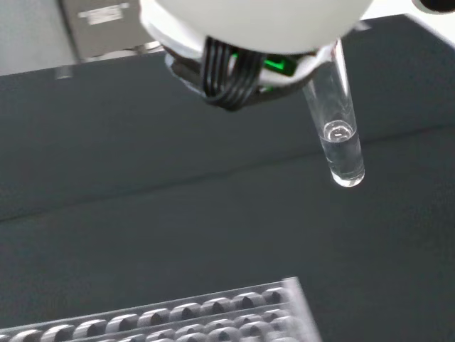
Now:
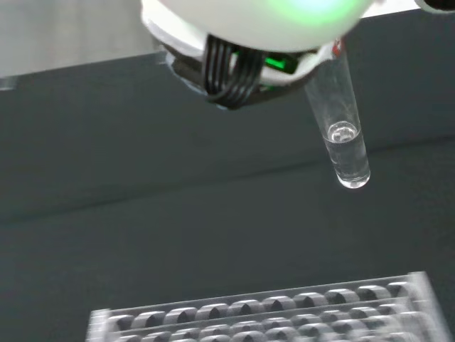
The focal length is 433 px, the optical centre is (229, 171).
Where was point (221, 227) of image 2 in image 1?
[119, 243]
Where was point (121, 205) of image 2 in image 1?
[16, 224]
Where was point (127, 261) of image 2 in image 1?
[16, 282]
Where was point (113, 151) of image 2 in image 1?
[14, 167]
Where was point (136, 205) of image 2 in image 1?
[32, 223]
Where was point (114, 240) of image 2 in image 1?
[5, 260]
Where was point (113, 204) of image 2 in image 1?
[8, 223]
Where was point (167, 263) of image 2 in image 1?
[58, 282]
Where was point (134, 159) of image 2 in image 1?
[35, 176]
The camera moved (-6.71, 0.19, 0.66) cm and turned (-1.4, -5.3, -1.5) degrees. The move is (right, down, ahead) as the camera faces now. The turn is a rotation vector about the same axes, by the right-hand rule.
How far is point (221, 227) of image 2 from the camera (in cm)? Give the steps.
Match in image 1: (119, 243)
Lens distortion: small
Without the rotation = (119, 243) rotated by (1.4, 5.3, 1.5) degrees = (159, 229)
Shift in x = 159 - 221 = -62 px
Pixels from centre = 159 - 229 = -70 px
Depth = (focal length * move right - pixels from centre * move ahead) / shift = (433 * (-6.71) - (-70) * 0.66) / (-62) = (-2905.43 - (-46.2)) / (-62) = -2859.23 / (-62) = 46.1 cm
